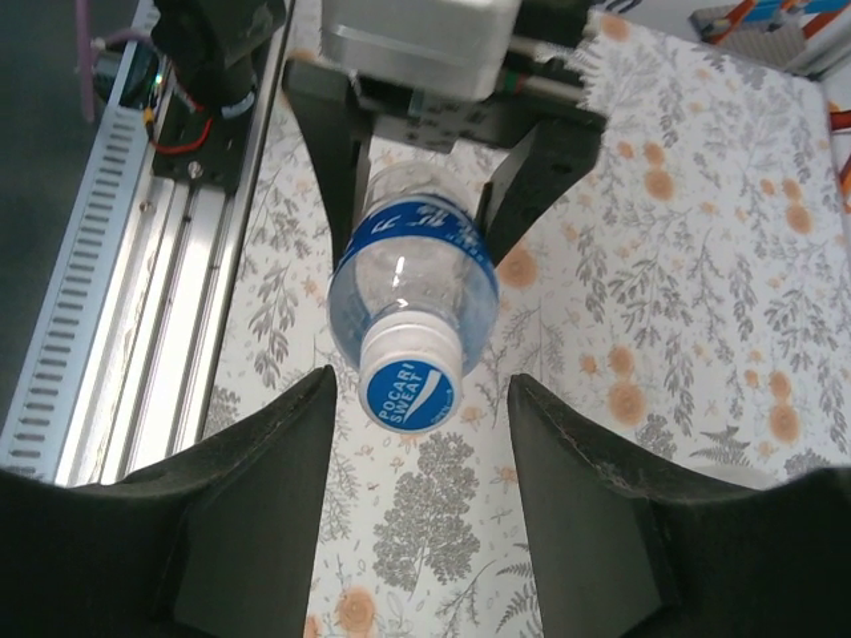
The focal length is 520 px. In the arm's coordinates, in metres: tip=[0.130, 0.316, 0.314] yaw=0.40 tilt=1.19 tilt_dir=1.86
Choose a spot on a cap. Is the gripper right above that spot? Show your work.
Cap: pixel (408, 383)
Spot straight below the gripper: (421, 384)
Offset right in the picture ≈ -0.004 m
Offset up in the picture ≈ 0.000 m
Picture right, in the arm's axes = (cos(yaw), sin(yaw)) = (cos(0.40), sin(0.40)) = (0.921, 0.389)
Picture up, in the arm's axes = (-sin(yaw), cos(yaw)) = (-0.389, 0.921)
Move = offset right × picture right + offset up × picture up = -0.004 × (0.921, 0.389) + 0.000 × (-0.389, 0.921) = (-0.004, -0.002) m
Target = tip + move = (0.130, 0.316) + (-0.004, -0.002) = (0.126, 0.314) m
Distance to move = √((-0.004)² + (-0.002)²) = 0.004 m
Lined up (within 0.02 m)? 0.004 < 0.02, so yes
